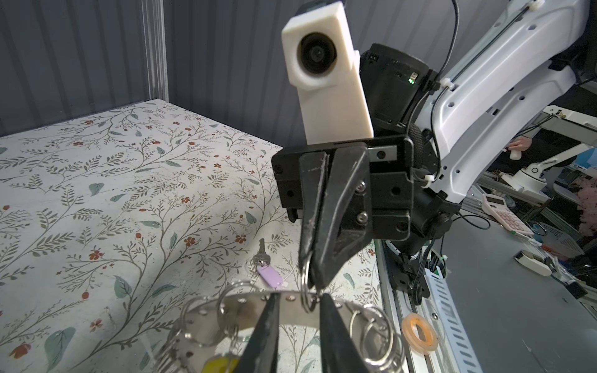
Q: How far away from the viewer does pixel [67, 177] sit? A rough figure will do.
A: 34 centimeters
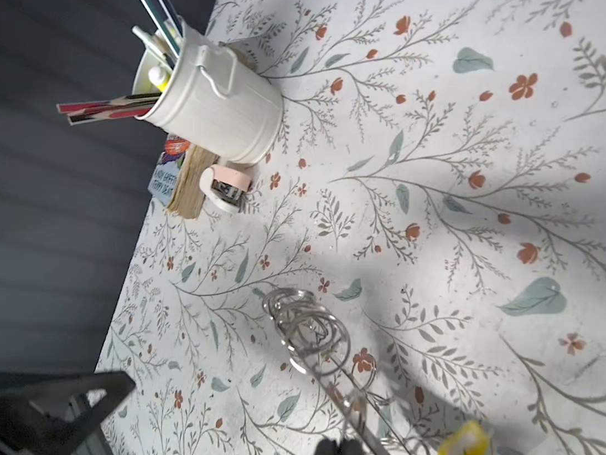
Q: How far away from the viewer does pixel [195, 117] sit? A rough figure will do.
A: 36 centimeters
